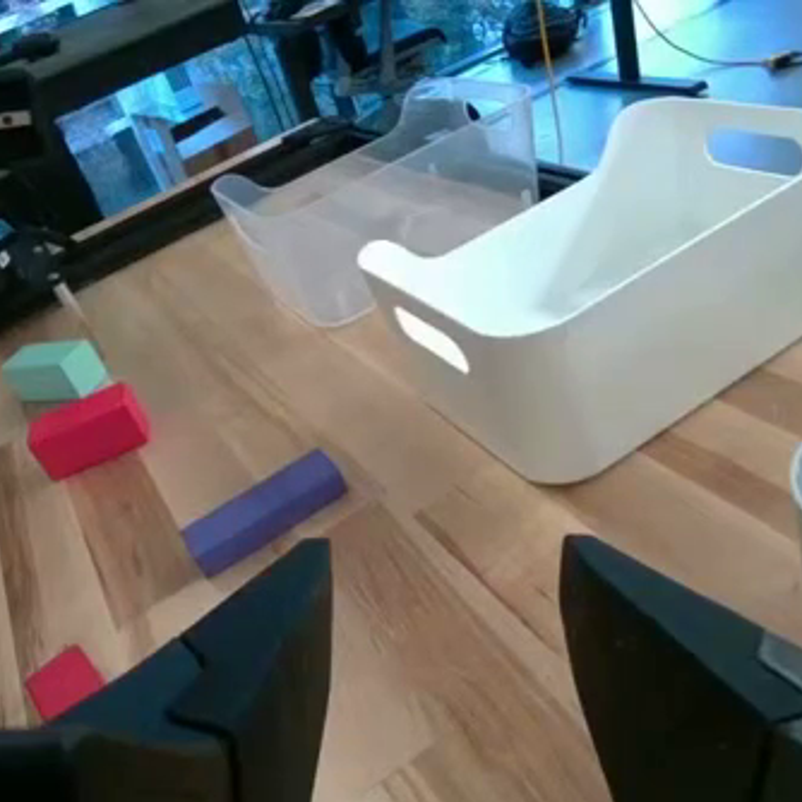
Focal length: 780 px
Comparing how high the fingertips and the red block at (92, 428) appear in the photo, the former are lower.
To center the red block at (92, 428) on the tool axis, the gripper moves 175 millimeters left and 96 millimeters down.
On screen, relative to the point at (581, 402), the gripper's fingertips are lower.
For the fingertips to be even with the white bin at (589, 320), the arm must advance 173 millimeters.
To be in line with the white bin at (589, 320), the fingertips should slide 62 millimeters right.
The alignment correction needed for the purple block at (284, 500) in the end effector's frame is 55 millimeters left and 96 millimeters down.
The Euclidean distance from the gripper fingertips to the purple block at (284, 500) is 249 millimeters.
